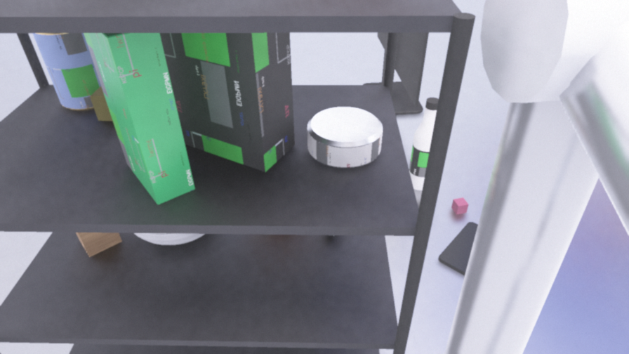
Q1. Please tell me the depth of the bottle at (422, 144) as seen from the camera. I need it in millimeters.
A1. It's about 1001 millimeters away.

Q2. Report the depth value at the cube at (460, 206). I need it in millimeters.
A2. Roughly 993 millimeters from the viewpoint.

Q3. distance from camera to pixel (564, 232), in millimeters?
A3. I'd estimate 362 millimeters.

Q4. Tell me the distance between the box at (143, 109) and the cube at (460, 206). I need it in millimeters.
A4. My estimate is 789 millimeters.

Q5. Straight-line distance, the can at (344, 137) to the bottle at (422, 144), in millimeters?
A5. About 577 millimeters.

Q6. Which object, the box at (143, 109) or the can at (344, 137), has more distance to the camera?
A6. That would be the can.

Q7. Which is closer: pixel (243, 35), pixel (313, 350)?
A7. Pixel (243, 35).

